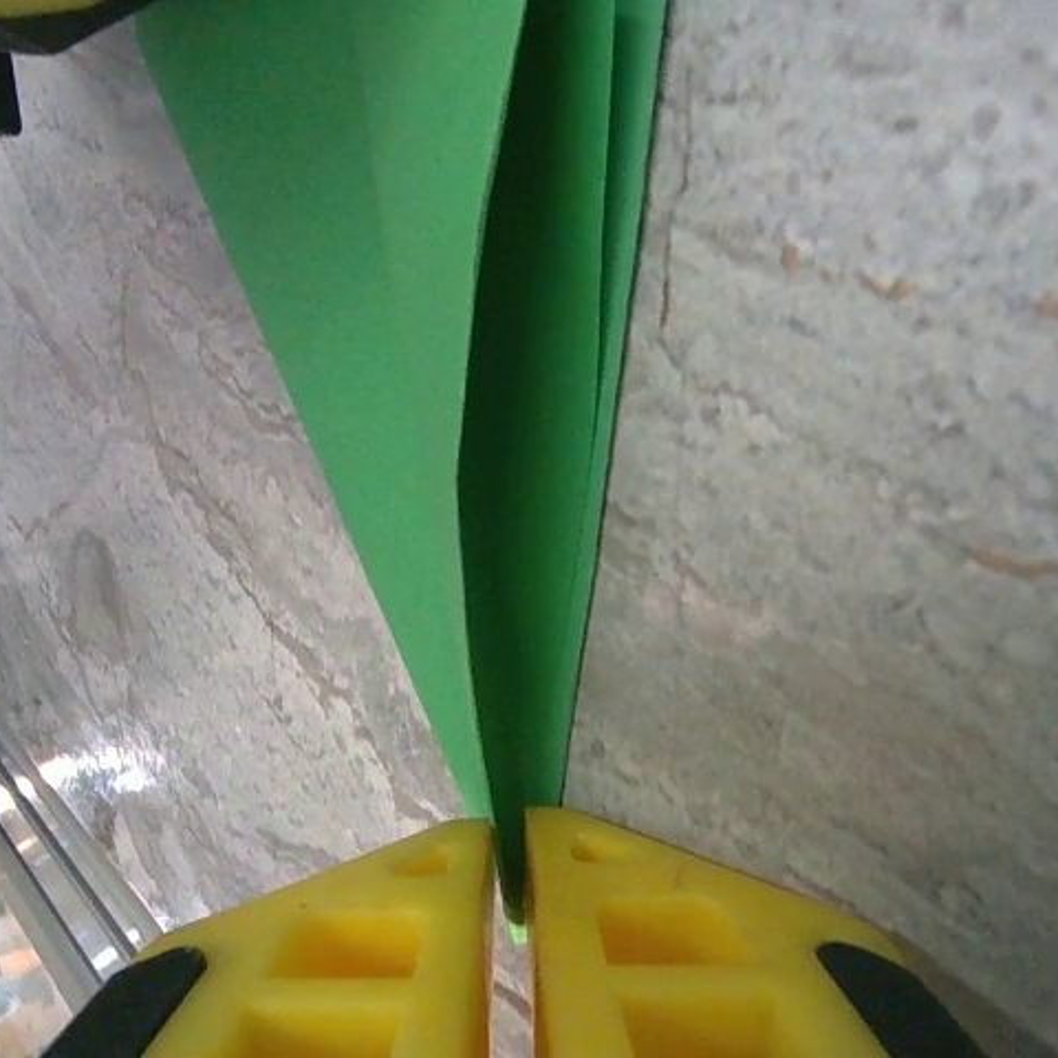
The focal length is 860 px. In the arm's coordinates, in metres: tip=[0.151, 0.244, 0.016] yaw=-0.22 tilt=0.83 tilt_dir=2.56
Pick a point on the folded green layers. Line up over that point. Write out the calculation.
Folded green layers: at (545, 441)
Spot straight below the gripper: (541, 840)
Error right in the picture ≈ 0.006 m
Error up in the picture ≈ 0.045 m
Picture right, in the arm's axes = (cos(yaw), sin(yaw)) = (cos(-0.22), sin(-0.22)) = (0.976, -0.218)
Picture up, in the arm's axes = (-sin(yaw), cos(yaw)) = (0.218, 0.976)
Move = error right * picture right + error up * picture up = 0.006 * (0.976, -0.218) + 0.045 * (0.218, 0.976) = (0.016, 0.043) m
Goal = tip + move = (0.151, 0.244) + (0.016, 0.043) = (0.167, 0.287) m
Distance to move = sqrt(0.016^2 + 0.043^2) = 0.046 m
Lined up to begin with (within 0.02 m)? 0.046 >= 0.02, so no
